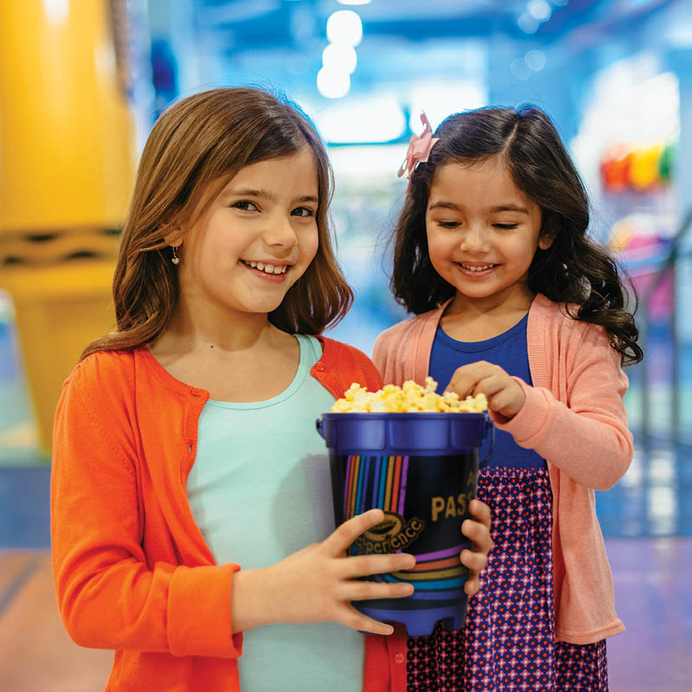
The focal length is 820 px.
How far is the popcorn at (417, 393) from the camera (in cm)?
92.3
